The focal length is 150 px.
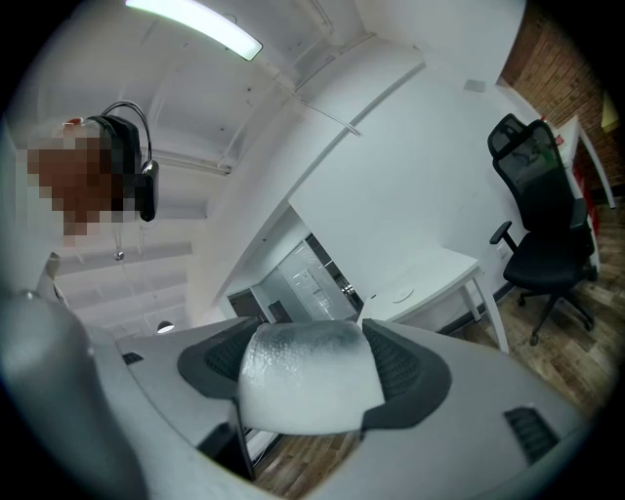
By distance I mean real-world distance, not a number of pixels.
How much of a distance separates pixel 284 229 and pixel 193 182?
259.5cm

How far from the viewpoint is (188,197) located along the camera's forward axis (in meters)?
2.299

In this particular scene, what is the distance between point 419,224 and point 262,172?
1.912 meters

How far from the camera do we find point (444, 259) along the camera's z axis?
0.788 m

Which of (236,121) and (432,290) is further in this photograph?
(236,121)

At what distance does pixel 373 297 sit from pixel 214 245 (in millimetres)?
2985

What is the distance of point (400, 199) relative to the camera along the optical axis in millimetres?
1113

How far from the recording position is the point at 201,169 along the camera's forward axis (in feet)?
5.815

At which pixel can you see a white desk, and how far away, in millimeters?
[430, 278], 738 millimeters

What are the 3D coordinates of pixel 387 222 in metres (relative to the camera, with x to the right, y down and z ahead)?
(0.680, -0.228, 1.200)

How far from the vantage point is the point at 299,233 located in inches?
158.55

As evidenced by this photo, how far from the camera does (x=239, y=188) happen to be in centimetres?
207.2

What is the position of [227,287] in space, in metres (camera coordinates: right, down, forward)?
(-1.886, 0.902, 3.028)

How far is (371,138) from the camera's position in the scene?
113.6 cm

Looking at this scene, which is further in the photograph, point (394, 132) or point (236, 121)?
point (236, 121)

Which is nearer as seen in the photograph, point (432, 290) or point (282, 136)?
point (432, 290)

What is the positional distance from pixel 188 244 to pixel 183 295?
3.001 meters

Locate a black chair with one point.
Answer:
(539, 206)

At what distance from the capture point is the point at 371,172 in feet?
3.937
